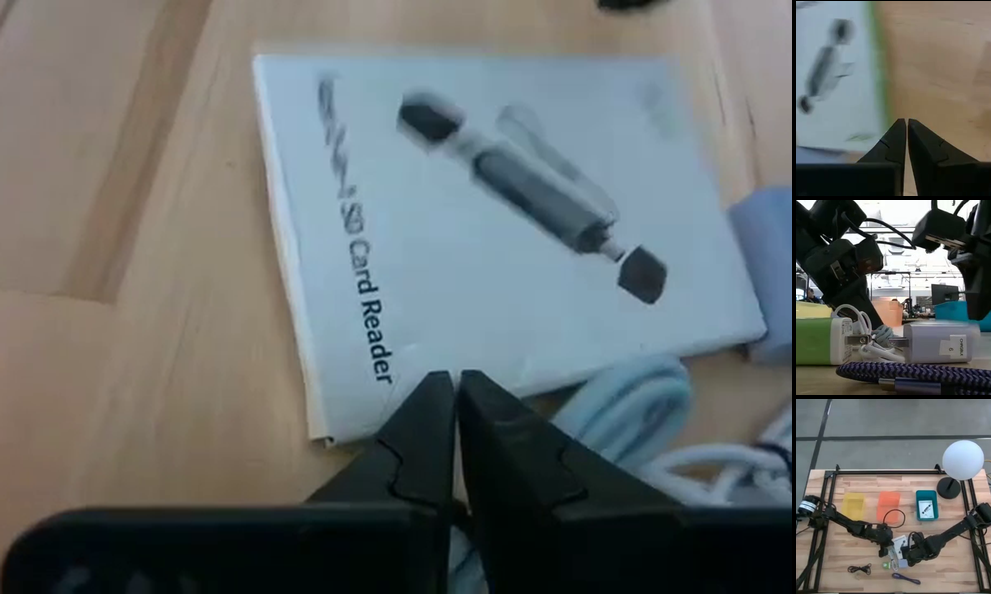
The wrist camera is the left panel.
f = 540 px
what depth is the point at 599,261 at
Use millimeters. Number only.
128

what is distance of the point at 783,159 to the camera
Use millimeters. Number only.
179

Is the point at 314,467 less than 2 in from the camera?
No.

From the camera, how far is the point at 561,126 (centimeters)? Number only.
13.6

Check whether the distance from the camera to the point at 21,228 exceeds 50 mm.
Yes.

